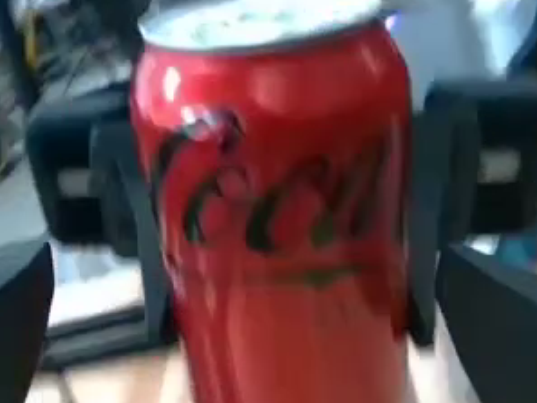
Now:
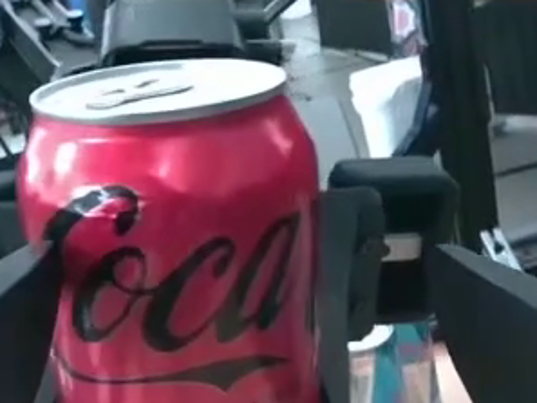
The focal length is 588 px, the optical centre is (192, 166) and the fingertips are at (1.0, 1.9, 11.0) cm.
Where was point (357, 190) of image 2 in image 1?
[453, 111]
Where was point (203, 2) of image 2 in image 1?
out of view
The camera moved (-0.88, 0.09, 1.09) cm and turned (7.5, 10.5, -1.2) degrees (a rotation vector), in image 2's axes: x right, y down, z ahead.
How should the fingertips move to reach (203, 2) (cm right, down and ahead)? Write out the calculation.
Same point in image 1: out of view, so can't triangulate
Depth ≈ 21.0 cm
Right of the camera = (x − centre x) × depth / focal length = (203 − 192) × 21.0 / 588 = 0.4 cm
Down from the camera = (y − centre y) × depth / focal length = (2 − 166) × 21.0 / 588 = -5.9 cm
From the fingertips = (right, down, depth) − fingertips = (0.4, -5.9, 21.0) − (1.0, 1.9, 11.0) = (-0.6, -7.8, 10.0) cm
Between the fingers? no
